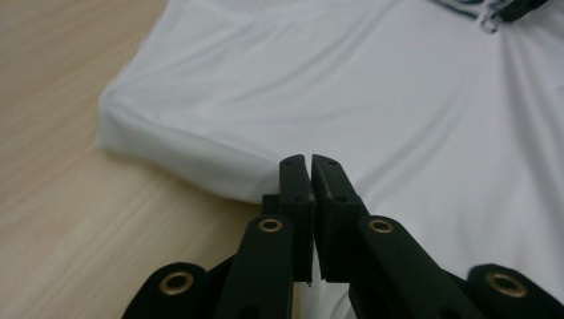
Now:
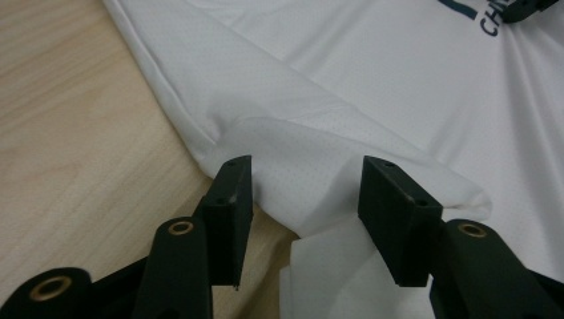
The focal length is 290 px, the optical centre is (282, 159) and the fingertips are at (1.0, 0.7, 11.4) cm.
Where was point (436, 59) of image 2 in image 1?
[437, 61]
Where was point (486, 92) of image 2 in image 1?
[481, 85]
